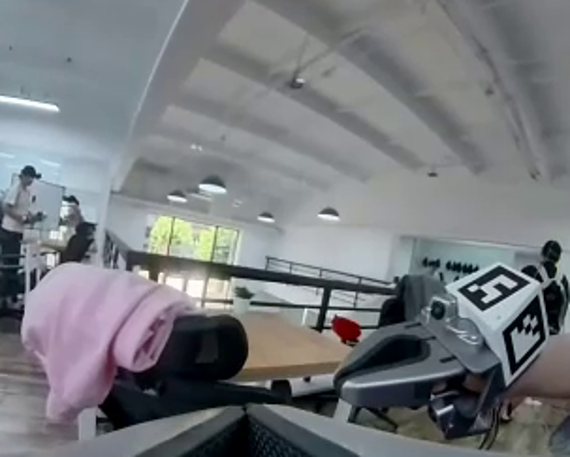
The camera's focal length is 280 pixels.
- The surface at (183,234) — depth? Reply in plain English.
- Around 660 centimeters.
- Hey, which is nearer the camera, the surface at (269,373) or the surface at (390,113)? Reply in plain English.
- It looks like the surface at (269,373) is nearer.
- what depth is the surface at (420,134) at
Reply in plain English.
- Depth: 498 centimeters.
